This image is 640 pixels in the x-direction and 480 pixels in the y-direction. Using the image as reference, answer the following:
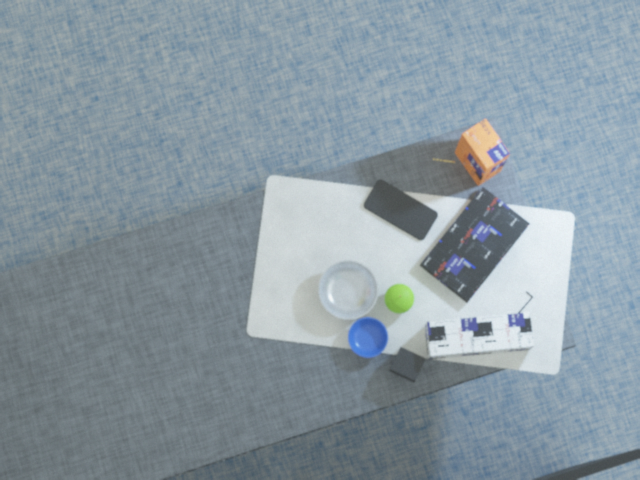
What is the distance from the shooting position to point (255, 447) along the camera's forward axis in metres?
3.478

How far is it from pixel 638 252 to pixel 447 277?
84.9 centimetres

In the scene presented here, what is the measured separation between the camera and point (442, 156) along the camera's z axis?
3.594 m

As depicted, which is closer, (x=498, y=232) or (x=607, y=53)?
(x=498, y=232)

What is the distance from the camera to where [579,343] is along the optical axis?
4.133 m

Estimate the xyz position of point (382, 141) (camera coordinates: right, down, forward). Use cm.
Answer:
(16.1, -25.4, 422.3)

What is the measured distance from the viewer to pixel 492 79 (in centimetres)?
425.4

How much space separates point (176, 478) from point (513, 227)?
112.2cm

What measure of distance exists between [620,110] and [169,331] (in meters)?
1.419

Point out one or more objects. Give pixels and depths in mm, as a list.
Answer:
- box (479, 335): 3451 mm
- block (407, 364): 3466 mm

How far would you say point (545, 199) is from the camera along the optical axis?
419.8cm

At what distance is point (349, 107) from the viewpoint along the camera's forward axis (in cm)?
423.8

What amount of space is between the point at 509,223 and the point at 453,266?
155mm

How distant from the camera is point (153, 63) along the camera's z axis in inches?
167.54

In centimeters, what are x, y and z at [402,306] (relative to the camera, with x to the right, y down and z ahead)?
(17.5, 14.1, 347.8)

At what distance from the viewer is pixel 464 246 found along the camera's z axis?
11.590ft

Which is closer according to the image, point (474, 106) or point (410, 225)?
point (410, 225)

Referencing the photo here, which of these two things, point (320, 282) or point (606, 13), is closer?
point (320, 282)
